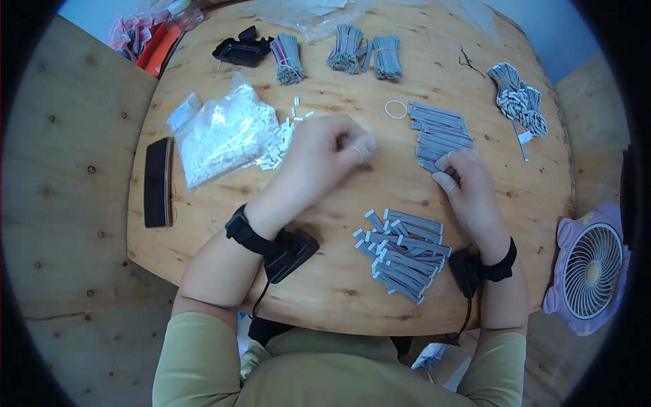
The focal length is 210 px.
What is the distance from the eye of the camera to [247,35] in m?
0.299

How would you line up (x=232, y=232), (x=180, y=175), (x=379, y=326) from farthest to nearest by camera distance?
(x=180, y=175) > (x=379, y=326) > (x=232, y=232)

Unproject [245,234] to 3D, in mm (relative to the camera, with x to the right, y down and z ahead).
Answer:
(-68, 34, 187)

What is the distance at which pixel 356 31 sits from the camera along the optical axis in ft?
0.834

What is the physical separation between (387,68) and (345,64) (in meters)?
0.062

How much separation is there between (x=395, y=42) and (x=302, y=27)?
163 millimetres

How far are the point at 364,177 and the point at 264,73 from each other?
9.56 inches

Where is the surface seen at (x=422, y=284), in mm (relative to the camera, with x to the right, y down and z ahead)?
(137, 113, 233)

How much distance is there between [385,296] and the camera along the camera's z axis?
251 millimetres

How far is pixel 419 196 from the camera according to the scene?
10.14 inches

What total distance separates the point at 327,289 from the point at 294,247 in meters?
0.097

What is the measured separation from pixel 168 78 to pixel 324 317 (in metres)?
0.575

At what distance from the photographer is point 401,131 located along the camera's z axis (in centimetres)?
26.6

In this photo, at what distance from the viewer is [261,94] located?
0.956 ft

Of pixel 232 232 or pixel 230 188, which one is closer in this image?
pixel 232 232

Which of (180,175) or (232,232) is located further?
(180,175)

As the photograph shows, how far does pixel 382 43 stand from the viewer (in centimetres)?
24.8

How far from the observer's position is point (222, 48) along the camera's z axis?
0.294 meters

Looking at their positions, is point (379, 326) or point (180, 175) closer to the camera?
point (379, 326)

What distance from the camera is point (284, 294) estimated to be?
0.890 feet

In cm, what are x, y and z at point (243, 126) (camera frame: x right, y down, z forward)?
(-9.6, -9.2, 24.7)

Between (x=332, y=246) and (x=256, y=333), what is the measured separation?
31.1 centimetres

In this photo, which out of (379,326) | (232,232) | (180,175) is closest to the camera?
(232,232)
